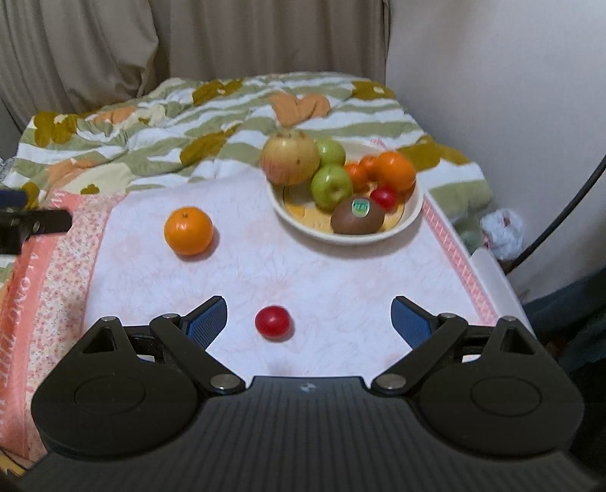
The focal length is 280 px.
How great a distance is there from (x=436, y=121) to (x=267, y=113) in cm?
67.1

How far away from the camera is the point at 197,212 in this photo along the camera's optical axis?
1.017 ft

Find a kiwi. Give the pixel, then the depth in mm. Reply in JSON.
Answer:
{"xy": [358, 215], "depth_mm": 300}

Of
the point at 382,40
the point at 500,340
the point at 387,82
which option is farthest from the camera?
the point at 387,82

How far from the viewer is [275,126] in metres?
0.836

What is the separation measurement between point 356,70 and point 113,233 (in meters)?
1.488

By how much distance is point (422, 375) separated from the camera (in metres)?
0.058

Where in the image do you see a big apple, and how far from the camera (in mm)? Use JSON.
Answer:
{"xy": [289, 159], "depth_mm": 316}

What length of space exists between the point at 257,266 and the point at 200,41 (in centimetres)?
134.1

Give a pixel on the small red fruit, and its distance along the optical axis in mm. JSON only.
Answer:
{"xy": [273, 321], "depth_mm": 247}

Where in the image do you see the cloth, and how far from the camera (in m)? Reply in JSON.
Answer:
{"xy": [341, 272], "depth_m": 0.309}

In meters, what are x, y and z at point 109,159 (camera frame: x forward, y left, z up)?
(0.781, 0.682, 0.251)

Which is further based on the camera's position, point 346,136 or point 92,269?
point 346,136

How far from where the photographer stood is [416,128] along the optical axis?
0.839m

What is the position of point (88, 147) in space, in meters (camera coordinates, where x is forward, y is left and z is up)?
(0.773, 0.804, 0.313)

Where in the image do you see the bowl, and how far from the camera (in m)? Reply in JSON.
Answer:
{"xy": [411, 219], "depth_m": 0.312}

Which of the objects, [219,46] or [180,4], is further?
[219,46]

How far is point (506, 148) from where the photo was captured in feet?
2.214

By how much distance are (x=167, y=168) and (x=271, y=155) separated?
0.553m

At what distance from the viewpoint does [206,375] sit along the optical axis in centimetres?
5.9

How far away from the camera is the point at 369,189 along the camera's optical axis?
389 millimetres

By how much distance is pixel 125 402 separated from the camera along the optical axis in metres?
0.042
